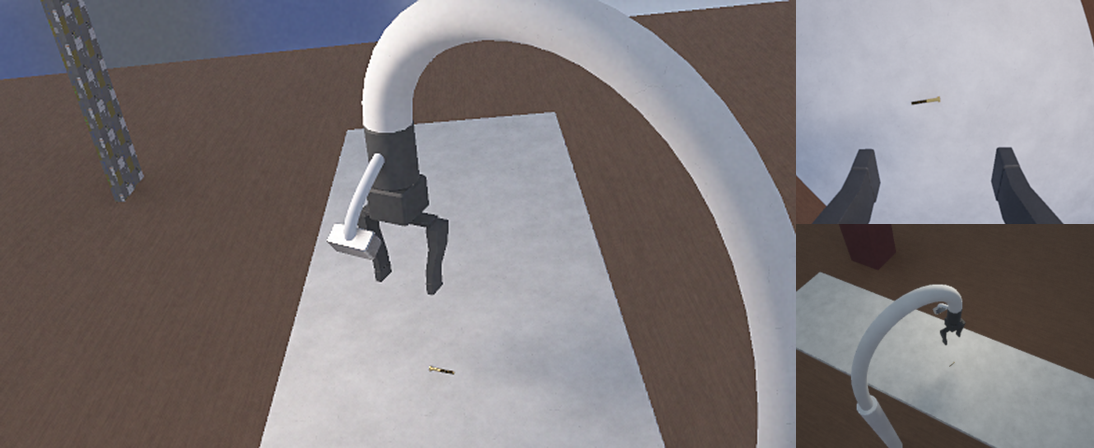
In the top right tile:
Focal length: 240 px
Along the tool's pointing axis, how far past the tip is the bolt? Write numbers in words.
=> Seventeen centimetres
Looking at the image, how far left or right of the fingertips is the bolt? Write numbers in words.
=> One centimetre left
